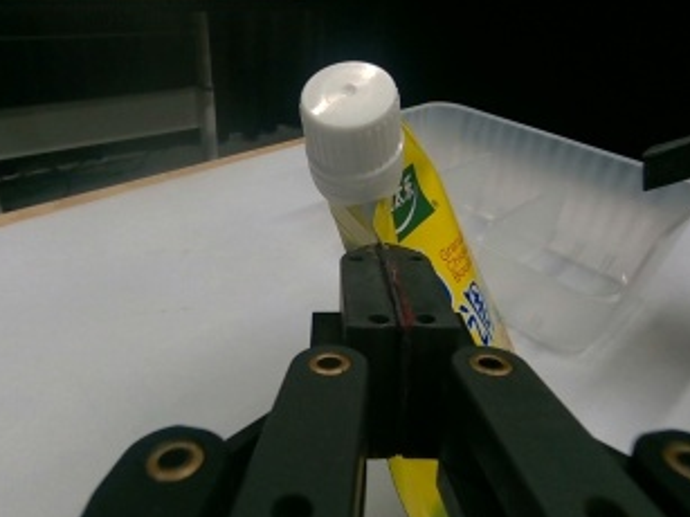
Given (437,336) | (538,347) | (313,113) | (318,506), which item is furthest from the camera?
(538,347)

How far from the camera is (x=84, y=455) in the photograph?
28.7cm

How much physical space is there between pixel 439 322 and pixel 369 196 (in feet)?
0.179

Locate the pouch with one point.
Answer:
(430, 243)

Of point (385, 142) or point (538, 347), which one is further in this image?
point (538, 347)

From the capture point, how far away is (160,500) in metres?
0.049

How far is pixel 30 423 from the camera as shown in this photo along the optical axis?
28.6 cm

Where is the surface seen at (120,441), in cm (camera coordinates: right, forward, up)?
(-13.9, 29.7, -11.3)

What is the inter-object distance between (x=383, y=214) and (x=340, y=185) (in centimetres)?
1.9

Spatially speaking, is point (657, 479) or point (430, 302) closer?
point (657, 479)

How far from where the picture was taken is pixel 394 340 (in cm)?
8.3

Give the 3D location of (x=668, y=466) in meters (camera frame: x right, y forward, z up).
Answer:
(0.036, 0.055, -0.023)

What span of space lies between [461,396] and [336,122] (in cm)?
6.7

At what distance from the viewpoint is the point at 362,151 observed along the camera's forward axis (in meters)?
0.115

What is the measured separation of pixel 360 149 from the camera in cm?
11.4

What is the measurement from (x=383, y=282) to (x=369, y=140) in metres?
0.034

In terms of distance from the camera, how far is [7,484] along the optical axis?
0.245 m

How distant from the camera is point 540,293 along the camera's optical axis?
36.5cm

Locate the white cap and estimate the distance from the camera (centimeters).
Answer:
[351, 129], 10.9 centimeters
